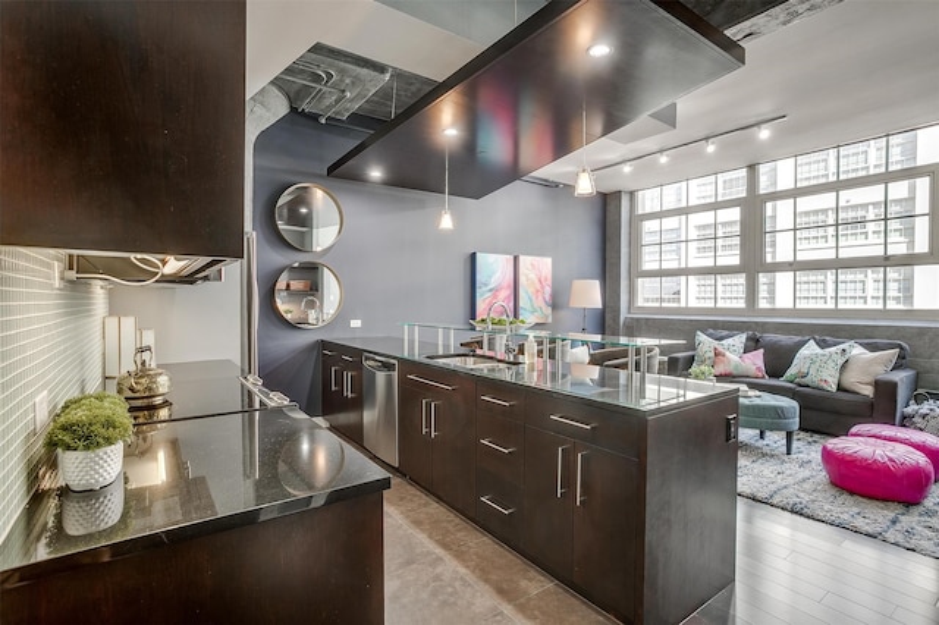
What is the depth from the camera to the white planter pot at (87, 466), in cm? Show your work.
Opposite edges: (58, 472), (123, 463)
True span across the view ≈ 14.9 cm
Span in pixels = √((123 − 58)² + (472 − 463)²) = 66 px
Focal length ≈ 470 px
Depth = focal length × true span ÷ span in pixels = 470 × 14.9 ÷ 66 = 106.1 cm
